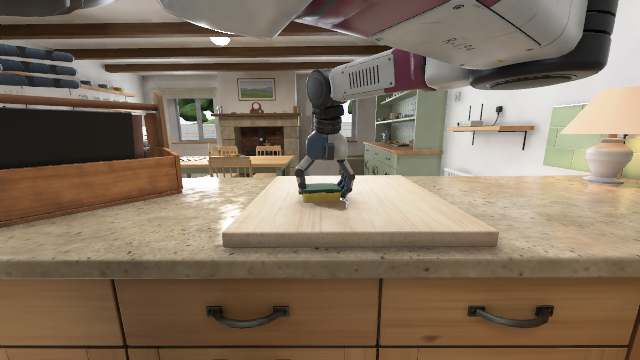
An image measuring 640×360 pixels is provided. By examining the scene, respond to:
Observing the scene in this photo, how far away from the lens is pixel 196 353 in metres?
0.46

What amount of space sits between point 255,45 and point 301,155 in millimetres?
2477

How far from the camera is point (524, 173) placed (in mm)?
1458

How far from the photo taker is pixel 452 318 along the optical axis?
441 millimetres

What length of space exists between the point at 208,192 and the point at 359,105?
15.787 ft

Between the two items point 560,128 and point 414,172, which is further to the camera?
point 414,172

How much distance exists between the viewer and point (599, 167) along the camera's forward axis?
88.5cm

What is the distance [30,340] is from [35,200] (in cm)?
29.0

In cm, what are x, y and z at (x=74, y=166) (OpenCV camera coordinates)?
(-60.0, -3.3, 59.0)

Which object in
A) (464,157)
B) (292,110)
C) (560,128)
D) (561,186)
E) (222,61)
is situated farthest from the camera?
(292,110)

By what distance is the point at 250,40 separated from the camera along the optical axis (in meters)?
3.15

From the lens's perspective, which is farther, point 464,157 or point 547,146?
point 464,157

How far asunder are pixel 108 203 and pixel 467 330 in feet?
2.92

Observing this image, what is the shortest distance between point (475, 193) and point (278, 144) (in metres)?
4.84

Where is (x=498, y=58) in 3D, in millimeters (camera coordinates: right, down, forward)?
(132, -90, 179)

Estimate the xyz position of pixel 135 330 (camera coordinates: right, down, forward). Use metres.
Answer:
(-0.346, 0.282, 0.452)

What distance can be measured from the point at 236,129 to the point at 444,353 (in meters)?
5.16

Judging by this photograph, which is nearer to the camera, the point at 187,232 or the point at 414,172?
the point at 187,232

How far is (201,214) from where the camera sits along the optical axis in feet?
1.92

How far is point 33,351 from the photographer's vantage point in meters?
0.46

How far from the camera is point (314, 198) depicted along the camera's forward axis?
568mm

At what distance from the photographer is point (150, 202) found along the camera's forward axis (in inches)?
27.15

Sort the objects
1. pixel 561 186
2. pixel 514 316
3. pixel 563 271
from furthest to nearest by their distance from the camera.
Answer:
pixel 561 186
pixel 514 316
pixel 563 271
